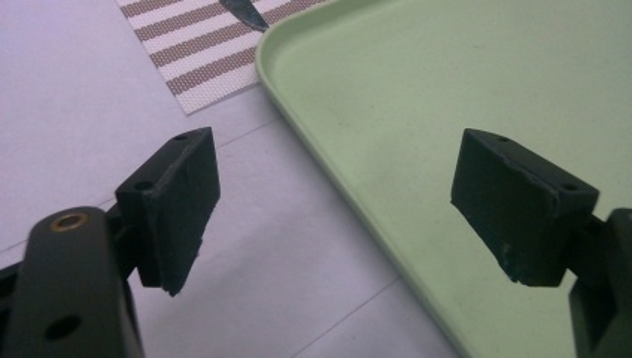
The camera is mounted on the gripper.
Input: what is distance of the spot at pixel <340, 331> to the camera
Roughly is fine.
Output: The spot at pixel <340, 331> sits about 0.12 m away.
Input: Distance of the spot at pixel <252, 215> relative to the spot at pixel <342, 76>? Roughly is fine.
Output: 0.09 m
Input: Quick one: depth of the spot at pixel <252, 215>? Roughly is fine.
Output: Somewhere near 0.14 m.
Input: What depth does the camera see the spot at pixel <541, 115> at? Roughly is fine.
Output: It's roughly 0.16 m from the lens.
